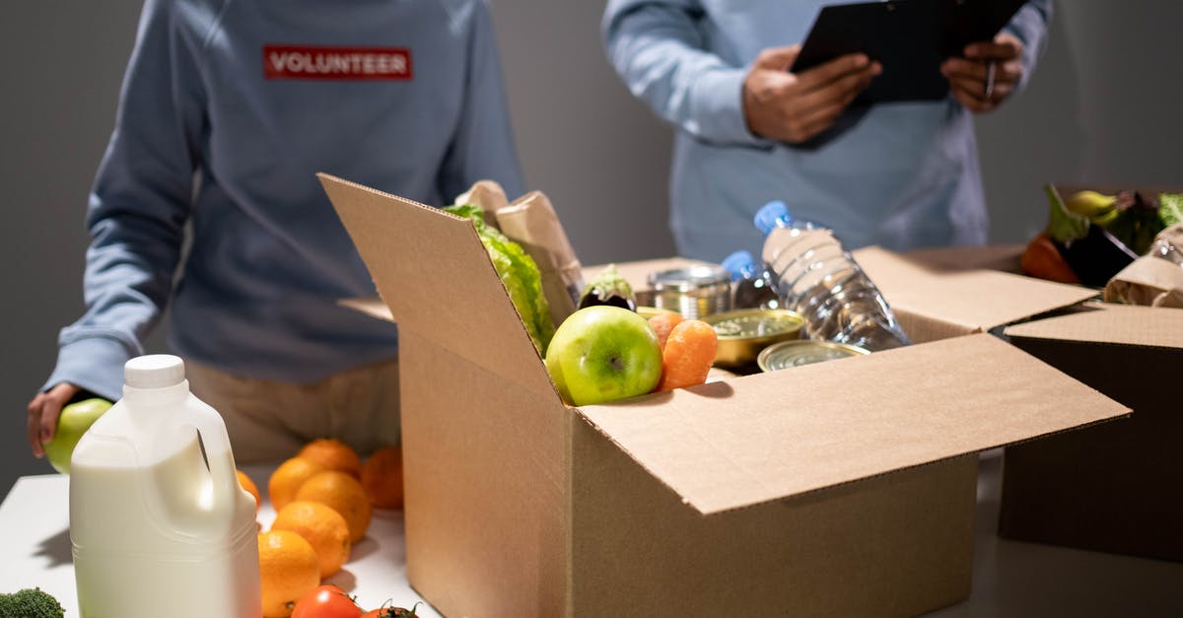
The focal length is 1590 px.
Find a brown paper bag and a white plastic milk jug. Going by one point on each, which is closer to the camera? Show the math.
Brown paper bag: at (545, 250), depth ≈ 154.4 cm
White plastic milk jug: at (162, 506), depth ≈ 126.8 cm
Depths: 126.8 < 154.4
Closer to the camera: white plastic milk jug
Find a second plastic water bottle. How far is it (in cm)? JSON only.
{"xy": [824, 283], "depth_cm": 161.7}
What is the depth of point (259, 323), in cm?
199.1
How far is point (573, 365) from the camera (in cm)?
129.8
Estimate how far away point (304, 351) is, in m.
2.009
